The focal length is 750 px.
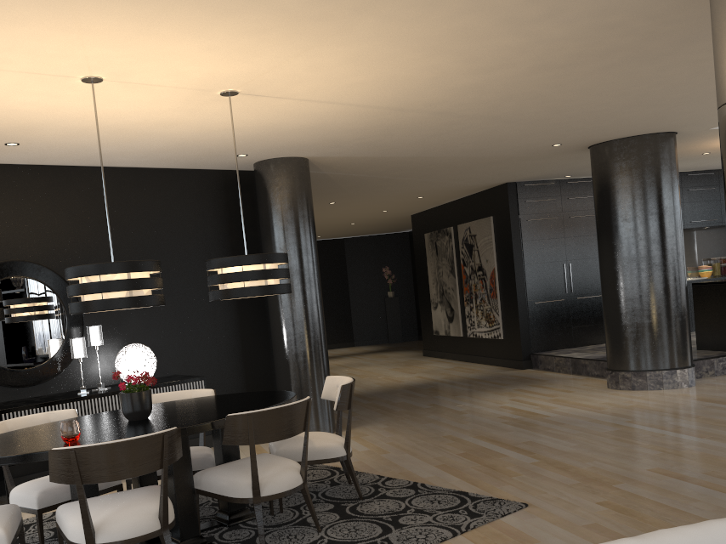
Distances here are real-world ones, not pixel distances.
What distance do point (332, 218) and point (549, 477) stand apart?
363 inches

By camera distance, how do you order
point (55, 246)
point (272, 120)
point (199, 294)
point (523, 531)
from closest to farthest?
point (523, 531) → point (272, 120) → point (55, 246) → point (199, 294)

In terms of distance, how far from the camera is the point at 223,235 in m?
7.54

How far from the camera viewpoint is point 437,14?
3912 mm

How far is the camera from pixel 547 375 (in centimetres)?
1015

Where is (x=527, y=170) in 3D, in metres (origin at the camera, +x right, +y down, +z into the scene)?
(2.15, -1.32, 10.05)

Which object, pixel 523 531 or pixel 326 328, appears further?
pixel 326 328

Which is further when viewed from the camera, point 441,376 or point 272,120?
point 441,376

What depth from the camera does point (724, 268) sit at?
42.1 ft

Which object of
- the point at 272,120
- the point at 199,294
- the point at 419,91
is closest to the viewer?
the point at 419,91

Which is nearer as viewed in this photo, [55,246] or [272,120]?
[272,120]

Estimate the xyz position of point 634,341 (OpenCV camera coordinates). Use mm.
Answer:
(2959, 761, 8258)

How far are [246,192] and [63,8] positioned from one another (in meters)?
4.45

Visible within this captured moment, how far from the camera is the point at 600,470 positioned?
5.12m

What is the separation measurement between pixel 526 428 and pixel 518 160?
3.61 metres

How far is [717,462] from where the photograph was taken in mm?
5048

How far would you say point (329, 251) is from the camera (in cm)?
1872

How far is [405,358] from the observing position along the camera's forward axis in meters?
14.5

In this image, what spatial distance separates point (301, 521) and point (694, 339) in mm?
8172

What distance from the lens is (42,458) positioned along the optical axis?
3.52m

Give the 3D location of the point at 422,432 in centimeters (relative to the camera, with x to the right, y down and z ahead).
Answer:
(57, 151, 702)

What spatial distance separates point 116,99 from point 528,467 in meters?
3.75

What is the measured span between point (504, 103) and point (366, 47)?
2052 millimetres
